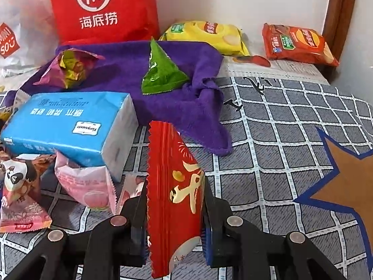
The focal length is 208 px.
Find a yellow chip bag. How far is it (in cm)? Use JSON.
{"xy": [205, 34], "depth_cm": 40.2}
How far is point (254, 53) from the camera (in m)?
0.425
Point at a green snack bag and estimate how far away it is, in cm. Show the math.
Location: (160, 70)
Edge pixels: (141, 86), (171, 59)
Size in the image = √((171 − 141)² + (86 − 59)²) = 40 px
Real size ≈ 5.8 cm
Depth = focal length × real size / size in the image = 208 × 5.8 / 40 = 30.2 cm
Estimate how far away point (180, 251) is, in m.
0.075
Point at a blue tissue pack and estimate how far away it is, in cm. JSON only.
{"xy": [72, 129], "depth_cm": 18.0}
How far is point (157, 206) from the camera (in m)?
0.071
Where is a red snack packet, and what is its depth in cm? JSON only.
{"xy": [172, 198], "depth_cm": 7.7}
